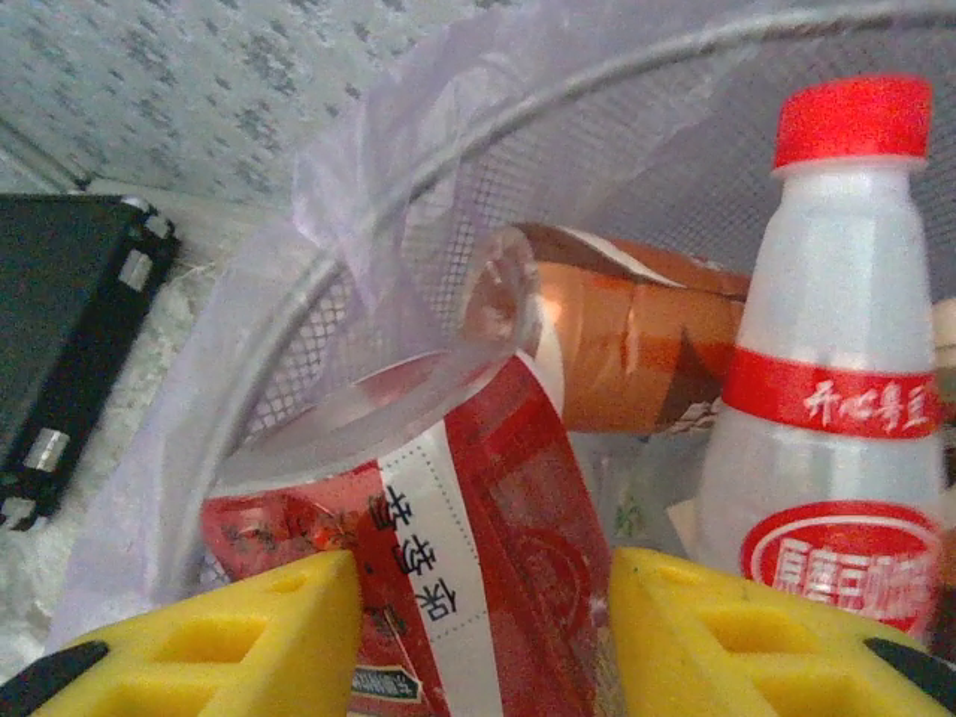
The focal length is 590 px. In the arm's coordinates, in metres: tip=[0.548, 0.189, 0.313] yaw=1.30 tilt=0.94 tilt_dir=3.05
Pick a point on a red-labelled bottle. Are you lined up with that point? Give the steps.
Red-labelled bottle: pixel (829, 396)
Spot straight below the gripper: (491, 582)
Error right in the image ≈ 0.069 m
Error up in the image ≈ 0.038 m
Image right, in the arm's axes = (cos(yaw), sin(yaw)) = (cos(1.30), sin(1.30)) = (0.267, 0.964)
Image up, in the arm's axes = (-sin(yaw), cos(yaw)) = (-0.964, 0.267)
Move = error right · image right + error up · image up = 0.069 · (0.267, 0.964) + 0.038 · (-0.964, 0.267) = (-0.018, 0.077) m
Goal = tip + move = (0.548, 0.189) + (-0.018, 0.077) = (0.530, 0.266) m
Distance to move = √((-0.018)² + 0.077²) = 0.079 m
Lined up (within 0.02 m)? 0.079 ≥ 0.02, so no
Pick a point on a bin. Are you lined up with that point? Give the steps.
Bin: pixel (347, 224)
Spot straight below the gripper: (491, 582)
Error right in the image ≈ -0.036 m
Error up in the image ≈ 0.088 m
Image right, in the arm's axes = (cos(yaw), sin(yaw)) = (cos(1.30), sin(1.30)) = (0.267, 0.964)
Image up, in the arm's axes = (-sin(yaw), cos(yaw)) = (-0.964, 0.267)
Move = error right · image right + error up · image up = -0.036 · (0.267, 0.964) + 0.088 · (-0.964, 0.267) = (-0.094, -0.011) m
Goal = tip + move = (0.548, 0.189) + (-0.094, -0.011) = (0.454, 0.178) m
Distance to move = √((-0.094)² + (-0.011)²) = 0.095 m
Lined up (within 0.02 m)? 0.095 ≥ 0.02, so no
